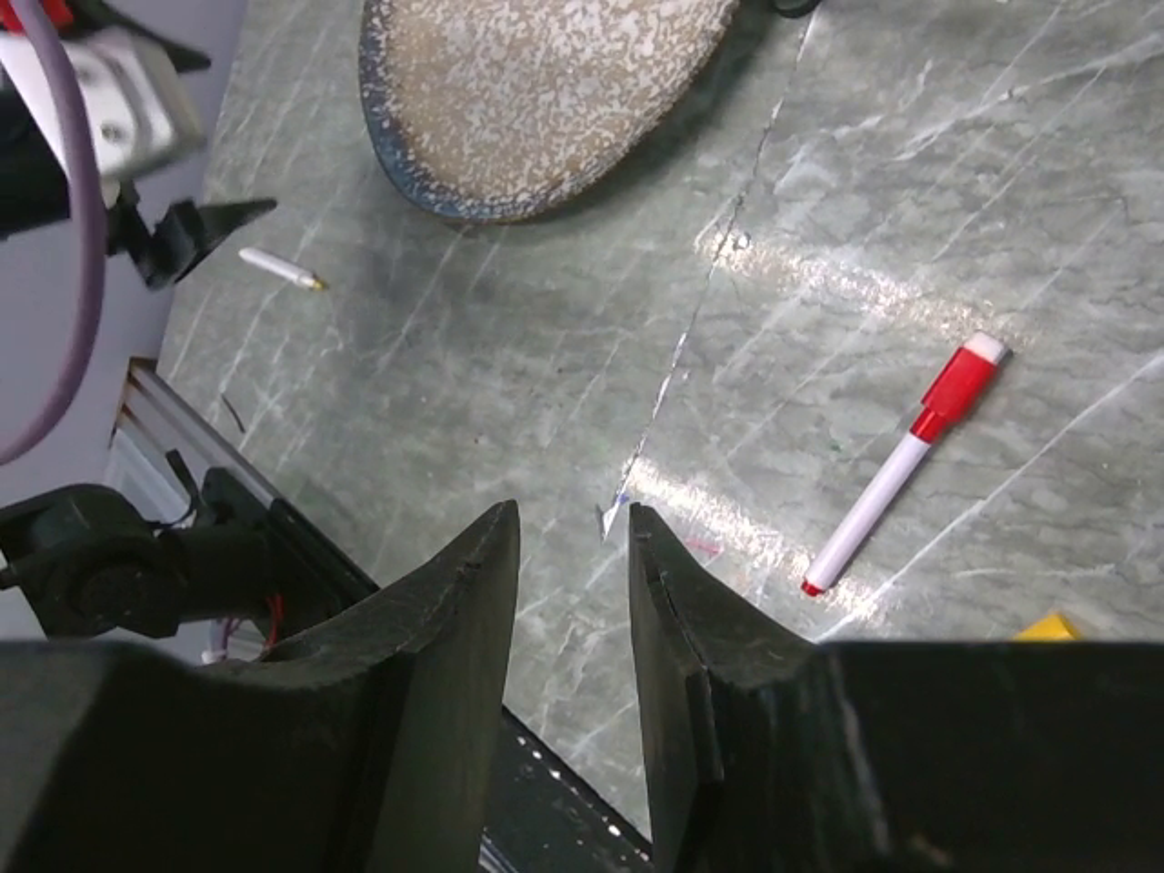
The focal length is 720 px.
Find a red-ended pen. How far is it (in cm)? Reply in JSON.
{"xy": [972, 368], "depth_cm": 23.7}
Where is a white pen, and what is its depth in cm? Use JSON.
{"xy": [260, 259], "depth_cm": 53.0}
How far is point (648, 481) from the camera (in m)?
0.324
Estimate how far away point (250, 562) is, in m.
0.470
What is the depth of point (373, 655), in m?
0.073
